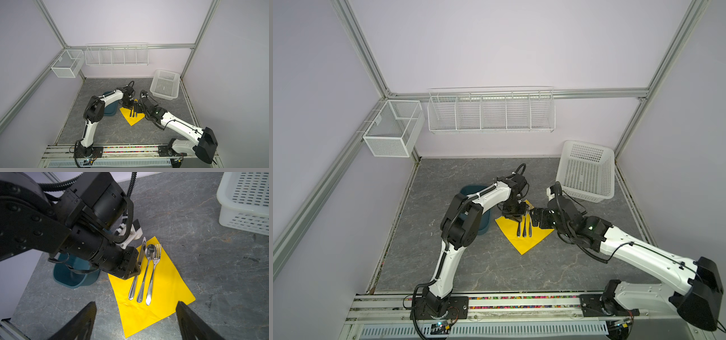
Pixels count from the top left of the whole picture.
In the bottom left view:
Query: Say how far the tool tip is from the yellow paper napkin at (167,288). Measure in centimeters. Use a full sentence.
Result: The gap from the gripper tips to the yellow paper napkin at (167,288) is around 18.6 centimeters.
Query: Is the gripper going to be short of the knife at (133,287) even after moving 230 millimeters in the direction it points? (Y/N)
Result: N
